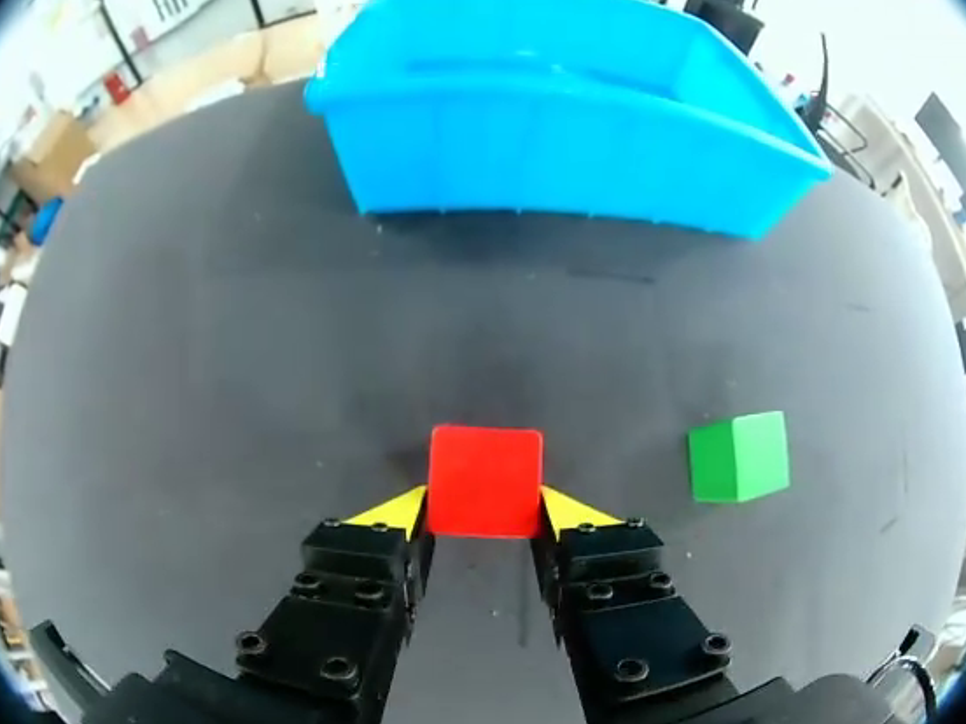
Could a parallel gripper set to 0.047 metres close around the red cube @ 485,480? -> yes
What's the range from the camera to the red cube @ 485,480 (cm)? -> 9.8
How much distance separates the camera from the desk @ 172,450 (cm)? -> 11.6
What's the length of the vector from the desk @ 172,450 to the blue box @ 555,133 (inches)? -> 8.0
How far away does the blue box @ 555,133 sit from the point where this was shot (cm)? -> 11.4
